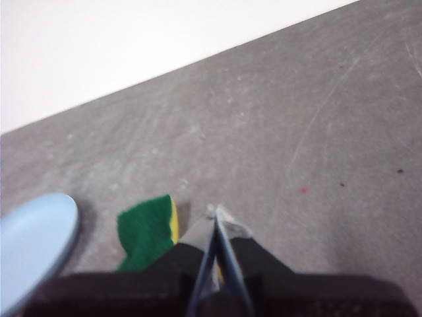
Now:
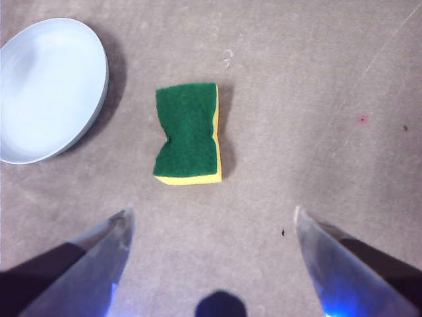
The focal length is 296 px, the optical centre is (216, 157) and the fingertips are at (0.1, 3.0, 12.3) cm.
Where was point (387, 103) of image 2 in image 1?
[319, 174]
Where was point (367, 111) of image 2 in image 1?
[305, 184]
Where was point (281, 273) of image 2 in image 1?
out of view
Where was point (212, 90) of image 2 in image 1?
[168, 200]
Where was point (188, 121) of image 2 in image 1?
[146, 229]
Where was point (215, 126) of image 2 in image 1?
[174, 231]
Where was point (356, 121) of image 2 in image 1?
[299, 193]
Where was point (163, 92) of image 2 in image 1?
[123, 215]
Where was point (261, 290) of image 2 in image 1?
out of view
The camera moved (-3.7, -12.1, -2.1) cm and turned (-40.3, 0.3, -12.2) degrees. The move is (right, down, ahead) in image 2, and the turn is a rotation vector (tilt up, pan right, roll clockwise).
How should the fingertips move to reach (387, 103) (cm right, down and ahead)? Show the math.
Same point in image 1: (319, 174)
Lens distortion: small
With the camera's turn undone = (319, 174) rotated by (40.3, -0.3, 12.2) degrees = (358, -34)
Disparity in y = -34 − 103 = -137 px
Pixels from centre = -34 − 157 = -191 px
Depth = (focal length × move down − pixels from centre × move ahead) ÷ disparity = (296 × (-12.1) − (-191) × (-2.1)) ÷ (-137) = (-3581.6 − 401.1) ÷ (-137) = -3982.7 ÷ (-137) = 29.1 cm
Right of the camera = (x − centre x) × depth ÷ focal length = (387 − 216) × 29.1 ÷ 296 = 16.8 cm
Down from the camera = (y − centre y) × depth ÷ focal length = (103 − 157) × 29.1 ÷ 296 = -5.3 cm
From the fingertips = (right, down, depth) − fingertips = (16.8, -5.3, 29.1) − (0.1, 3.0, 12.3) = (16.7, -8.3, 16.8) cm
Between the fingers? no
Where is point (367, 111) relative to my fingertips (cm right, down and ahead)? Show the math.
Same point in image 1: (305, 184)
Lens distortion: small
With the camera's turn undone = (305, 184) rotated by (40.3, -0.3, 12.2) degrees = (336, -24)
Disparity in y = -24 − 111 = -135 px
Pixels from centre = -24 − 157 = -181 px
Depth = (focal length × move down − pixels from centre × move ahead) ÷ disparity = (296 × (-12.1) − (-181) × (-2.1)) ÷ (-135) = (-3581.6 − 380.1) ÷ (-135) = -3961.7 ÷ (-135) = 29.3 cm
Right of the camera ≈ 14.8 cm
Down from the camera ≈ -4.5 cm
From the fingertips = (right, down, depth) − fingertips = (14.8, -4.5, 29.3) − (0.1, 3.0, 12.3) = (14.7, -7.5, 17.0) cm
Between the fingers? no
